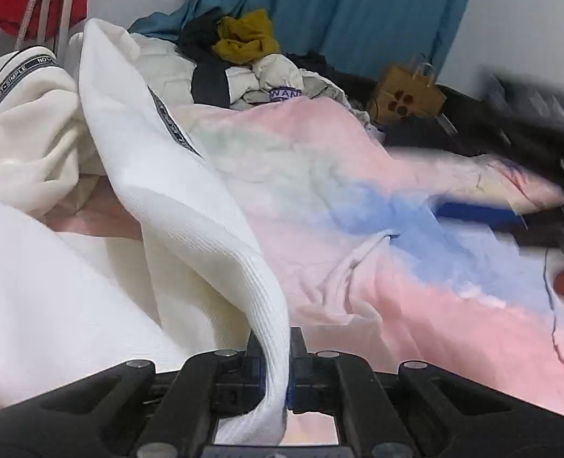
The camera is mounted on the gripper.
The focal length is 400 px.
Tell me how far into the scene the bed located at 433,297 sits, measured from the camera. Answer in centimeters.
About 43.2 centimeters
Tell me how far into the scene the spot at 370,68 sits, measured from the camera. Answer in centimeters.
About 201.4 centimeters
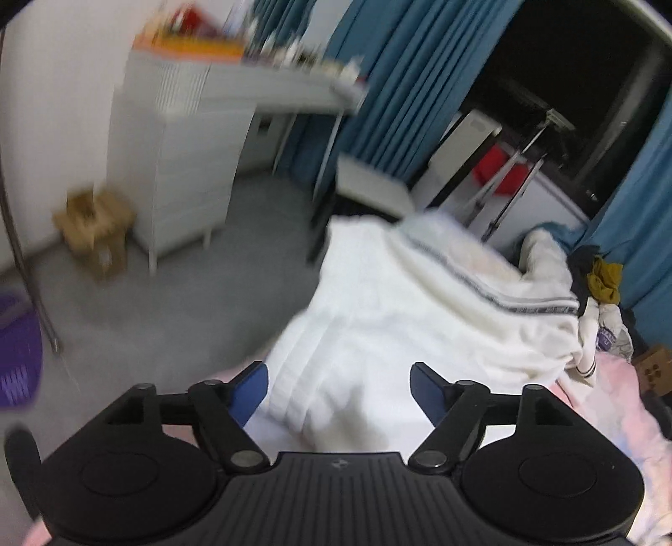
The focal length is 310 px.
Tell me how far into the scene the chair located at 370,189 sits, measured from the camera. Answer in centimeters.
About 143.9 centimeters
Tell me how far into the scene the cardboard box located at 95,235 sits, measured from the camera. Answer in centimeters.
About 84.0 centimeters
